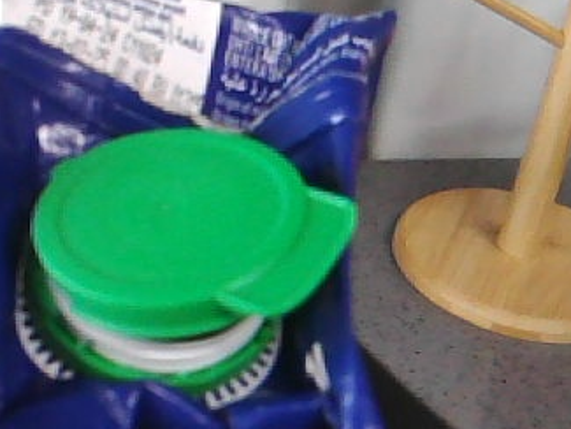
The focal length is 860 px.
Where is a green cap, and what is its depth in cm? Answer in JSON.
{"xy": [176, 231], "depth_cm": 8.7}
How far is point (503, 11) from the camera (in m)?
0.416
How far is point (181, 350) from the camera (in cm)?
8.5
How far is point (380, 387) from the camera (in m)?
0.095
